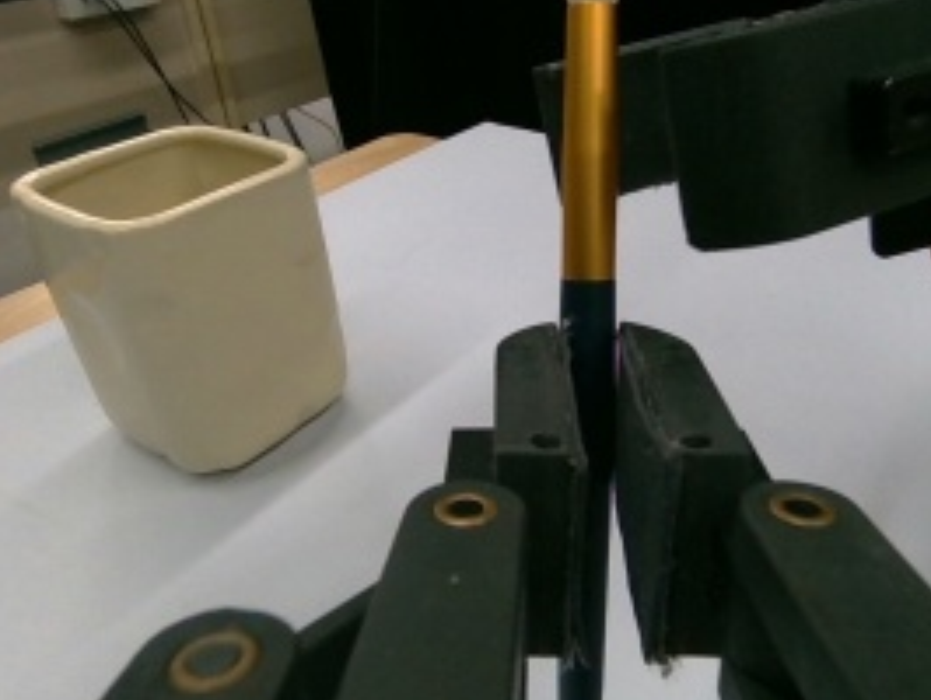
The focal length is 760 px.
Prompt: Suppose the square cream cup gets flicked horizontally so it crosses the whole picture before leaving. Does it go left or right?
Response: right

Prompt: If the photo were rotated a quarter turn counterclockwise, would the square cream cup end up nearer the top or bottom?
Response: bottom

